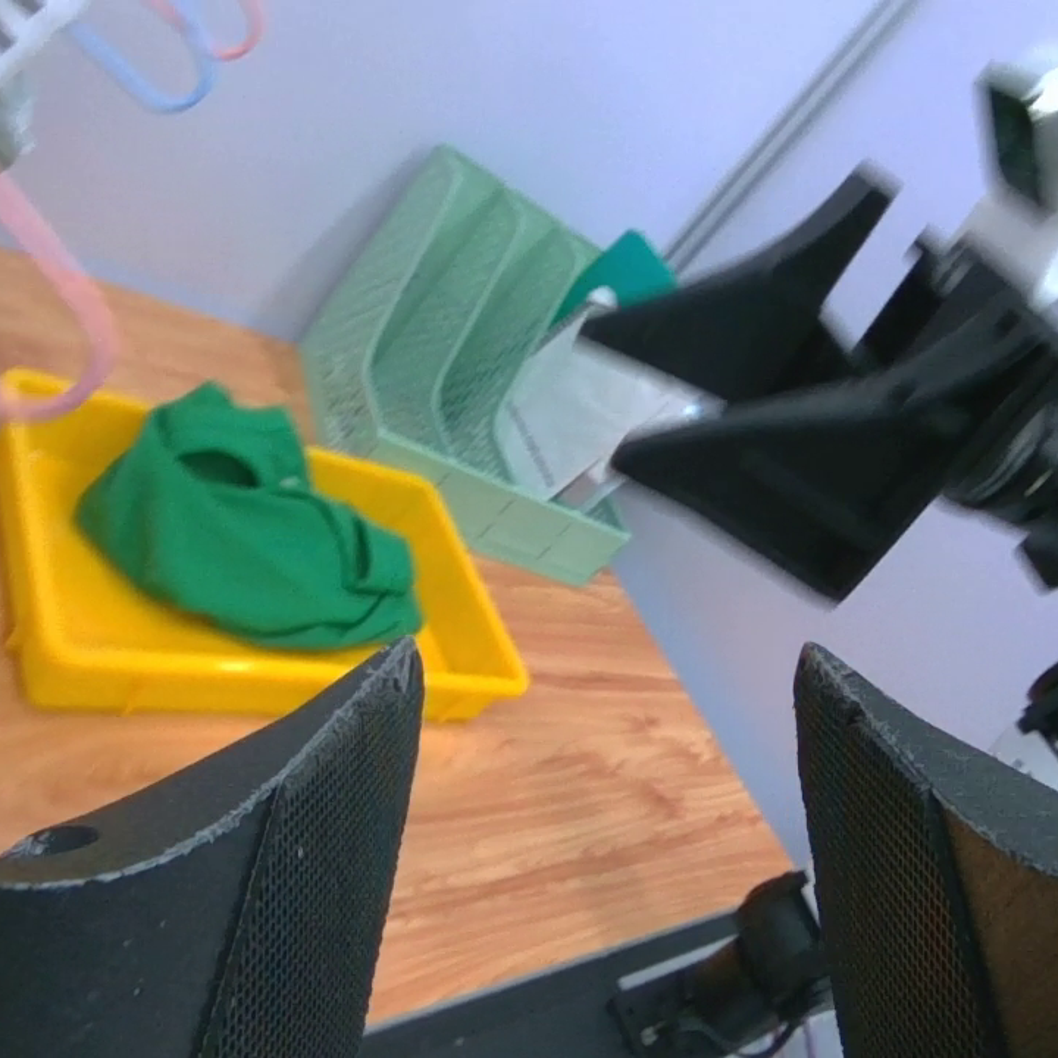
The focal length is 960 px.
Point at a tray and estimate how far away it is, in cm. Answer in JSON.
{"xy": [118, 656], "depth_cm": 52.9}
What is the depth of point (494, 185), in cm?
98.5
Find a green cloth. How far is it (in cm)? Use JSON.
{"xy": [203, 516], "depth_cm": 64.7}
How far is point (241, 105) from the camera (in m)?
0.835
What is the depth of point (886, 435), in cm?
26.6
